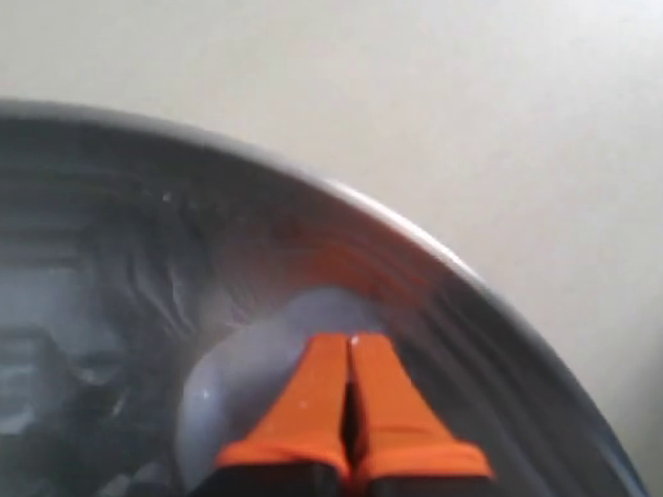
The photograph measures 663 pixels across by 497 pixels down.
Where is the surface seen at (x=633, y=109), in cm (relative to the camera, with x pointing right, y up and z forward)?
(7.6, 3.5, 15.8)

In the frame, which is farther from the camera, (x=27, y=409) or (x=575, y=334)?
(x=575, y=334)

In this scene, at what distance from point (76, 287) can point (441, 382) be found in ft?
0.24

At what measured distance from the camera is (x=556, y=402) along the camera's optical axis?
0.441 ft

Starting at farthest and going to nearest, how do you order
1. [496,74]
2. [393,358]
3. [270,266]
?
[496,74] > [270,266] > [393,358]

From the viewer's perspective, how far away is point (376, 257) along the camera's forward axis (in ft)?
0.43

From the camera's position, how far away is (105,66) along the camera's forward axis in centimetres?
12.4

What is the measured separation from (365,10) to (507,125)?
42 mm

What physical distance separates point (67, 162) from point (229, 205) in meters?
0.03

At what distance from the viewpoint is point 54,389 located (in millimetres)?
117

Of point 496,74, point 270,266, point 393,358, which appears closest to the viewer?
point 393,358

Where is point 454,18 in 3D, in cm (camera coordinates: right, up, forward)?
(2.9, 5.4, 14.6)

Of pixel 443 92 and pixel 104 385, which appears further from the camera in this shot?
pixel 443 92

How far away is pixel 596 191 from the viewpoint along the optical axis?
15.3cm

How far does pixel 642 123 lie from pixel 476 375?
0.259 feet

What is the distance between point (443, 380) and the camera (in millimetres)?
136

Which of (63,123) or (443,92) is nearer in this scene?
(63,123)

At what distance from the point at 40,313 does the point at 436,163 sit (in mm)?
85

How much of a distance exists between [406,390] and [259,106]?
6.8 cm

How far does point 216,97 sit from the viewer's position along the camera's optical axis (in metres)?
0.13

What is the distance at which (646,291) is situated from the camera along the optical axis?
0.509 feet

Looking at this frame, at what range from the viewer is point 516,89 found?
0.489 feet

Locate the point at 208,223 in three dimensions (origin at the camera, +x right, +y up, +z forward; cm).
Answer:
(-2.4, 0.5, 12.3)
